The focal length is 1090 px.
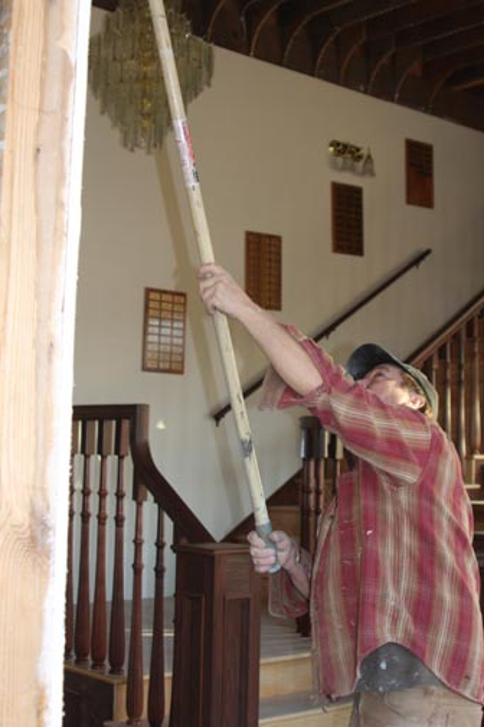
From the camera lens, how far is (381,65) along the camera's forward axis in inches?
339

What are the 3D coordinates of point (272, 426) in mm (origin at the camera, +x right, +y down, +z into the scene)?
(219, 443, 7727)

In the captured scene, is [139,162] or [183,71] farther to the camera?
[139,162]

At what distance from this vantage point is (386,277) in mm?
8540

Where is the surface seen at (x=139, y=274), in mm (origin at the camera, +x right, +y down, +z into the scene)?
(-669, -576, 7096)

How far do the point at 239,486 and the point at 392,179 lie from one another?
2849 mm

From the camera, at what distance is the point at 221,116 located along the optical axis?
757 centimetres

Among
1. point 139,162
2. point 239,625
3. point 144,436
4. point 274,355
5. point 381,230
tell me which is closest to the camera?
point 274,355

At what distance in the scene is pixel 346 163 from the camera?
8348mm

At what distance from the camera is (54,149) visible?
161 cm

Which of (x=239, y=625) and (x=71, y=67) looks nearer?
(x=71, y=67)

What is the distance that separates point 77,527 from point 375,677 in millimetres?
4525

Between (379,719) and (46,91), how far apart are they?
1.33 m

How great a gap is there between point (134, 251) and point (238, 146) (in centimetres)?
120

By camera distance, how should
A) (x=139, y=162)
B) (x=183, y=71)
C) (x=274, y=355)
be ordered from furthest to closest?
(x=139, y=162) → (x=183, y=71) → (x=274, y=355)

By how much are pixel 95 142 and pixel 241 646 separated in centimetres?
433

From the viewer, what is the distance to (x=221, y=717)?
3.29 meters

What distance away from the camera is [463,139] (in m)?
9.28

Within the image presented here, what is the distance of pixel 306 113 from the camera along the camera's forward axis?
320 inches

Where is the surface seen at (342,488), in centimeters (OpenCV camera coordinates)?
(21, 26, 231)

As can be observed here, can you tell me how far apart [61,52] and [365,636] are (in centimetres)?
121

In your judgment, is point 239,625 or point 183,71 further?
point 183,71

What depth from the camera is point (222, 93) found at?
759cm
